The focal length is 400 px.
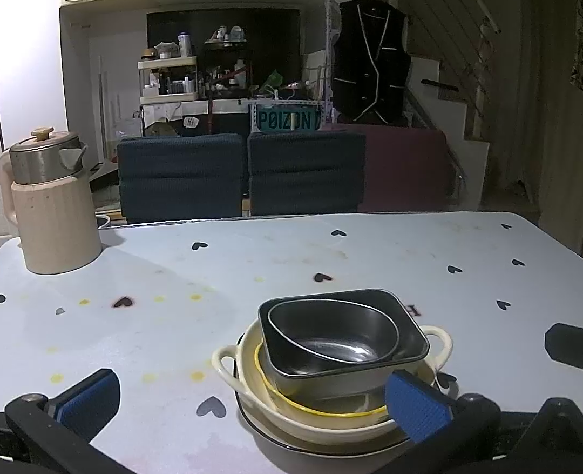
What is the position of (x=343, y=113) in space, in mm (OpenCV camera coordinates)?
(285, -669, 2124)

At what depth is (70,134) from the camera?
0.556 metres

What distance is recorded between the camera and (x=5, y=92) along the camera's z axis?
5.683 feet

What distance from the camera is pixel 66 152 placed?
1.761ft

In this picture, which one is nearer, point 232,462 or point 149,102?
point 232,462

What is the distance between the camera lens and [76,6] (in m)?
1.682

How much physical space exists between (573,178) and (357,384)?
297.2 cm

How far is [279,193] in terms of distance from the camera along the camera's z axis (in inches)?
47.41

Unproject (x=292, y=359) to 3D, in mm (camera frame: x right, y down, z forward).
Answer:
(1, 95, 306)

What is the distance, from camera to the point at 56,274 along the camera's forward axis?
1.874 feet

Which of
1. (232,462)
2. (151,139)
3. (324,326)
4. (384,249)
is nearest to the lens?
(232,462)

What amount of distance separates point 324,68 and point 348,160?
1065mm

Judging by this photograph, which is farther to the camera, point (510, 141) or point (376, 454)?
point (510, 141)

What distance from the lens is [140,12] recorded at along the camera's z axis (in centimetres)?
210.5

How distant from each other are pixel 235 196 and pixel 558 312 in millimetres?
860

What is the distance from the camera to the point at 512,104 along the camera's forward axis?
8.478 feet

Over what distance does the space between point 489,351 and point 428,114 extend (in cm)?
208.5

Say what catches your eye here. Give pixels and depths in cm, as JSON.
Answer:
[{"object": "beige kettle", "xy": [51, 209], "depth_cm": 53.9}, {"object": "white table", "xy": [308, 258], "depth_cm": 65.0}, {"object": "cream two-handled bowl", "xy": [308, 417], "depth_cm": 29.2}, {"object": "dark square bowl", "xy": [408, 336], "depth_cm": 33.0}, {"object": "small steel oval bowl", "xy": [335, 336], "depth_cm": 36.8}, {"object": "dark-rimmed plate", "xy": [297, 444], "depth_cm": 29.7}]
